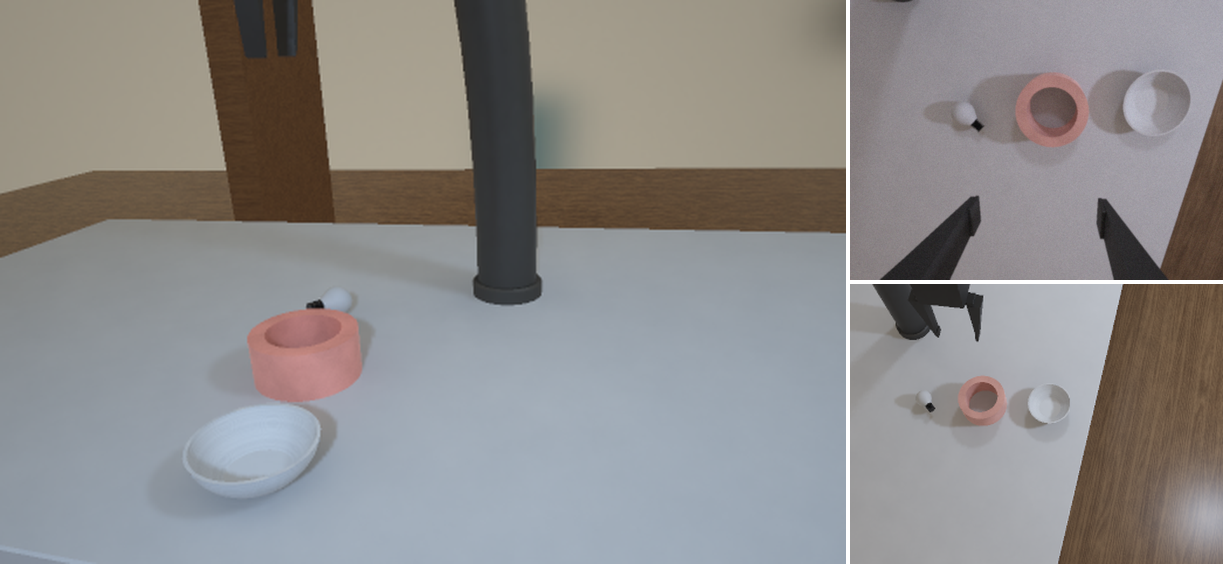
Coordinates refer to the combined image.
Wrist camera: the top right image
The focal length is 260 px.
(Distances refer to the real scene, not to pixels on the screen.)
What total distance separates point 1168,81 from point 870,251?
66.9cm

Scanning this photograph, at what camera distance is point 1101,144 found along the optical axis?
0.448 m

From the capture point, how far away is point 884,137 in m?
0.482

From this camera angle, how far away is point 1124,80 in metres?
0.409

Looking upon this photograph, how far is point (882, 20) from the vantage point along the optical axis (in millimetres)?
415

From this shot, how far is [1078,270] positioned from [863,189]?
0.457 m

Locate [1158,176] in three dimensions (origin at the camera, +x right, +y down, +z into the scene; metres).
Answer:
(0.218, 0.064, 0.457)

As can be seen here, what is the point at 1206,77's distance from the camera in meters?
0.395

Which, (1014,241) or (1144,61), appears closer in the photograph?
(1144,61)

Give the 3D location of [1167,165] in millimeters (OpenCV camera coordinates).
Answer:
(229, 45, 449)

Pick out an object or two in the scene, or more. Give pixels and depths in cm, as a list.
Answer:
- bowl [1158,103]: 41.1 cm
- bulb [965,115]: 41.7 cm

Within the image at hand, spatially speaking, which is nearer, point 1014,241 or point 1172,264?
point 1014,241

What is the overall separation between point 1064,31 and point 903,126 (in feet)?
1.047

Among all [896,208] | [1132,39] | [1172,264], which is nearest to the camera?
[1132,39]

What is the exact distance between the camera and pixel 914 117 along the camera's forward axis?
0.464 metres

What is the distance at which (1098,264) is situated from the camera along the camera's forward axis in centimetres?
53.5

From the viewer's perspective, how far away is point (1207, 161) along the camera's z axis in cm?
106.6

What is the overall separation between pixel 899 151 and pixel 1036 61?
0.297 meters
